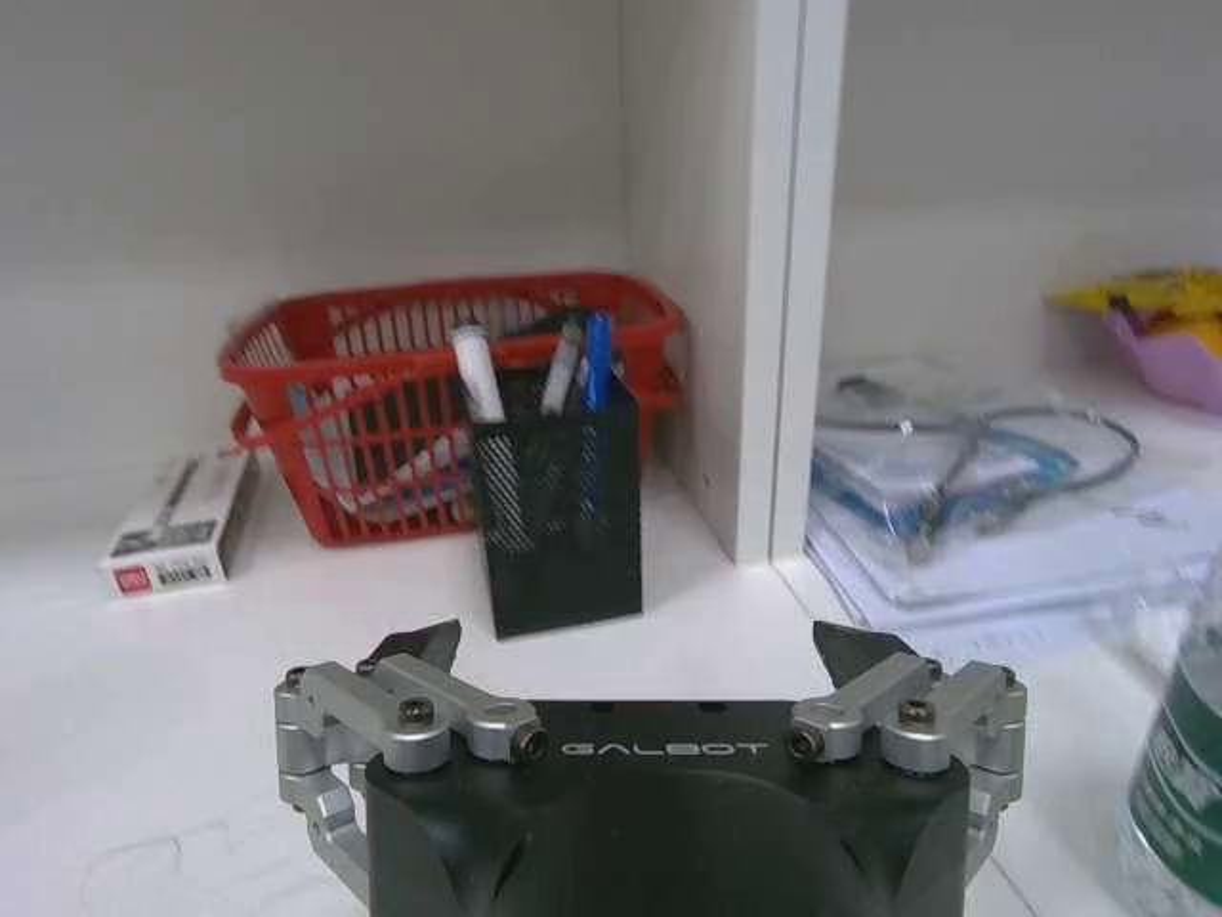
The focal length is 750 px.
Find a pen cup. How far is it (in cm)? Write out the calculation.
Pixel: (558, 520)
Endpoints: (477, 521), (639, 496)
Span in pixels = √((639 - 477)² + (521 - 496)²) = 164 px
True span ≈ 7.2 cm
Depth = focal length · true span / span in pixels = 750 · 7.2 / 164 = 32.9 cm
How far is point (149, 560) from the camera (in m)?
0.39
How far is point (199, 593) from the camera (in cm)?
39.2
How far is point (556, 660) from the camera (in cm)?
33.2
